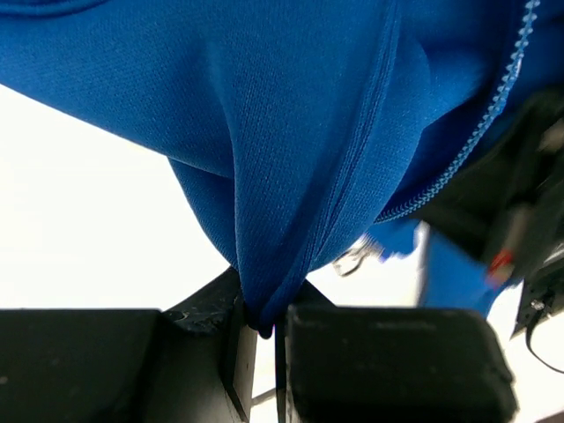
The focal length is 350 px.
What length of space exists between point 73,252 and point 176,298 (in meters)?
0.071

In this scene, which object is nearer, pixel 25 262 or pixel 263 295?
pixel 263 295

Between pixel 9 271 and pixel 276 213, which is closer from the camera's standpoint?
pixel 276 213

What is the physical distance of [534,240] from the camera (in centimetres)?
16.6

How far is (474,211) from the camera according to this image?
0.634 ft

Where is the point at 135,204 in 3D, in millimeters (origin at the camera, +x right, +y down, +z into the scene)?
(-84, -4, 198)

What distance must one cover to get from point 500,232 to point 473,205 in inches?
0.88

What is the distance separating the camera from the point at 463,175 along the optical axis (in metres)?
0.188

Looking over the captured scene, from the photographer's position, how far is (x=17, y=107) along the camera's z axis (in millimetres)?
160

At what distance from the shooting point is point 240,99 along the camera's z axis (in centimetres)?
11.0

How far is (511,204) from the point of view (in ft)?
0.554

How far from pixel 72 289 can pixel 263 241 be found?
6.44 inches

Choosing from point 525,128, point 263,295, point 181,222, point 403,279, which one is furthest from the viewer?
point 403,279

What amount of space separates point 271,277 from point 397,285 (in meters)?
0.252

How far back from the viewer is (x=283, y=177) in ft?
0.344

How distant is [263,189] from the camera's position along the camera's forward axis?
4.12 inches

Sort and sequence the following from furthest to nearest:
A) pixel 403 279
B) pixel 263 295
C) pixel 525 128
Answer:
pixel 403 279 → pixel 525 128 → pixel 263 295

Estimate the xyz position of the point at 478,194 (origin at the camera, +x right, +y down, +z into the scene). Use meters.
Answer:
(0.110, -0.009, 0.188)

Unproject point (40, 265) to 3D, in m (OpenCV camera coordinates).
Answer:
(-0.136, 0.031, 0.193)

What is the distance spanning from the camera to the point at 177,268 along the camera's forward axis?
0.225m

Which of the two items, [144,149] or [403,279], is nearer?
[144,149]

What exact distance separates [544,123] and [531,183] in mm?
28

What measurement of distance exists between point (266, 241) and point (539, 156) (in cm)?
14.2
